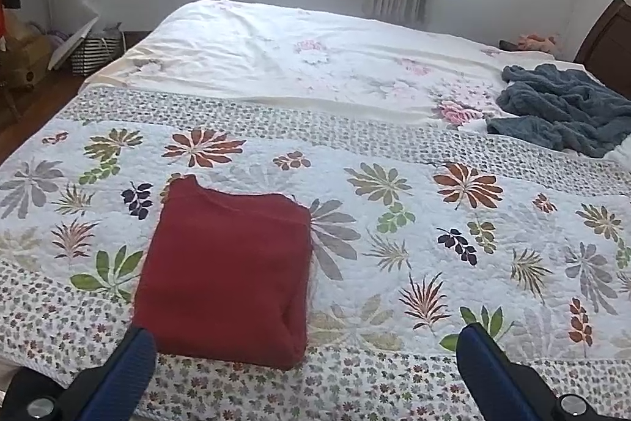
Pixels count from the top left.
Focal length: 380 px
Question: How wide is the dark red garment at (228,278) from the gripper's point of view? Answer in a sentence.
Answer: The width across the dark red garment at (228,278) works out to 251 mm.

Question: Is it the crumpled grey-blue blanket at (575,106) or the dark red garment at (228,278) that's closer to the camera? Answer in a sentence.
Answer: Comparing the crumpled grey-blue blanket at (575,106) and the dark red garment at (228,278), the smaller distance from the camera belongs to the dark red garment.

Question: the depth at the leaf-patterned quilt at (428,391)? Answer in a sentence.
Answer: Looking through the camera, the leaf-patterned quilt at (428,391) is about 458 mm away.

